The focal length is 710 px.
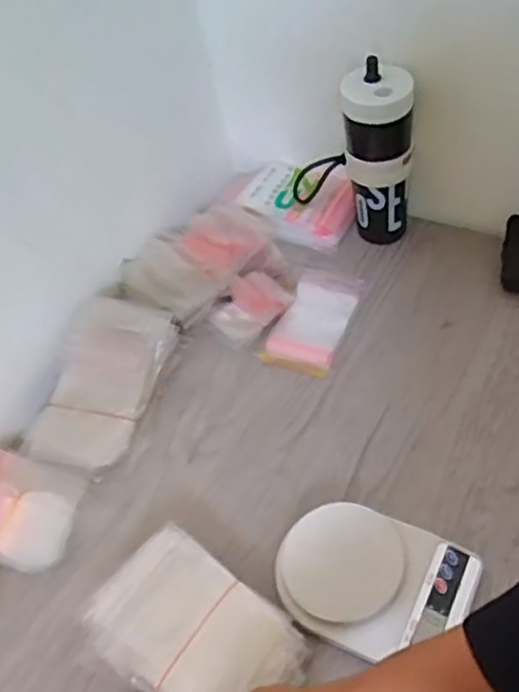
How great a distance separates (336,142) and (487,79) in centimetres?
26.3

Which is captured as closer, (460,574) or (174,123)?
(460,574)

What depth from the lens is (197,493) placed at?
30.52 inches

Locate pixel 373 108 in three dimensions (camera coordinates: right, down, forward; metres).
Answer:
(0.129, -0.269, 0.787)

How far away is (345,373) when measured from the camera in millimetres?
837

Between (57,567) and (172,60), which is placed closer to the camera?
(57,567)

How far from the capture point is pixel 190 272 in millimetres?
885

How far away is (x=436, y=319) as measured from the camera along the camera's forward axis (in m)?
0.87

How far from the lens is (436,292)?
2.918 ft

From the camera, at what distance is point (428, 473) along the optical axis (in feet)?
2.48

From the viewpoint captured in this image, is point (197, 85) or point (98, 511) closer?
point (98, 511)

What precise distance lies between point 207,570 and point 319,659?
0.13m

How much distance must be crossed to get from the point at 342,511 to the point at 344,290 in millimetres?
316

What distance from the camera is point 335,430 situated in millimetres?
799

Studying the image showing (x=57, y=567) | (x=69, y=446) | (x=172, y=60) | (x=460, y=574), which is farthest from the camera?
(x=172, y=60)

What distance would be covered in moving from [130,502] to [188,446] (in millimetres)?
90

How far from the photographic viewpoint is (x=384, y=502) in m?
0.74

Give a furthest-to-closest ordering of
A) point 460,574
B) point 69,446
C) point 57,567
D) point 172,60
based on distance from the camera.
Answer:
point 172,60 > point 69,446 > point 57,567 > point 460,574

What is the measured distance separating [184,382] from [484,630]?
0.48 m

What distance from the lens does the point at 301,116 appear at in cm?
95.7

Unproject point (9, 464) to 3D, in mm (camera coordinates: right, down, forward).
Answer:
(-268, 127, 790)

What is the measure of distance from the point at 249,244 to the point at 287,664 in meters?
0.48

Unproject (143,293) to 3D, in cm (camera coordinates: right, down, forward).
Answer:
(-14.4, -6.6, 89.8)
